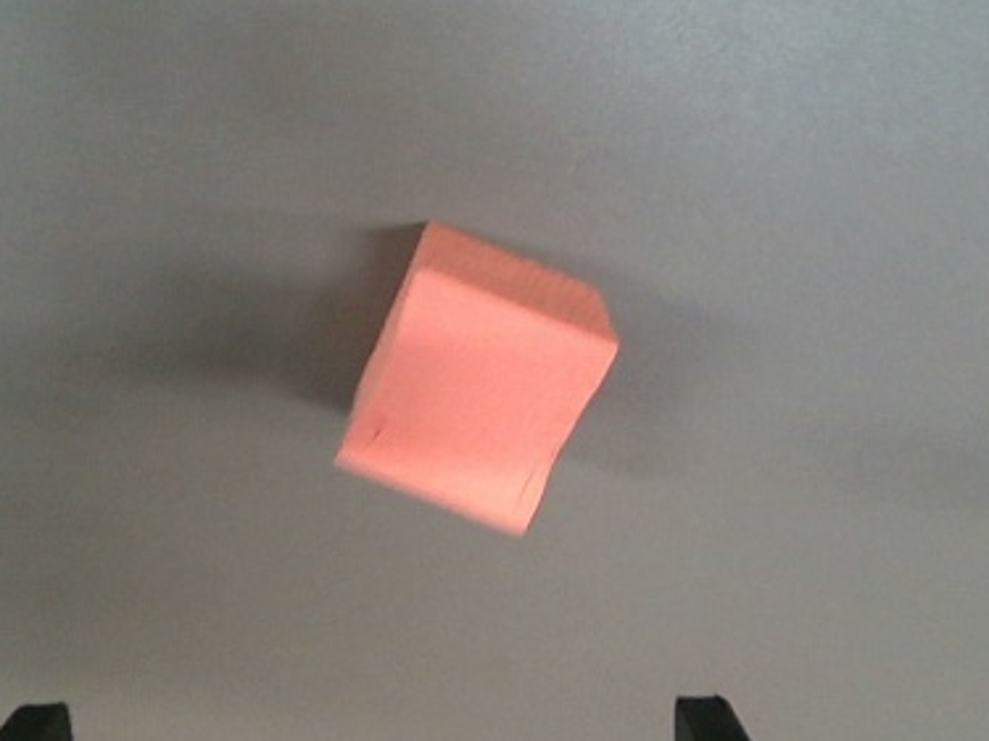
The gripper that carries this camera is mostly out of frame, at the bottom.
Query: Check whether the end effector's approach axis comes within 2 centimetres of the orange block.
Result: nope
Query: Approach-axis distance from fingertips to the orange block, please. Measure in cm. Roughly is fine.
Result: ~13 centimetres
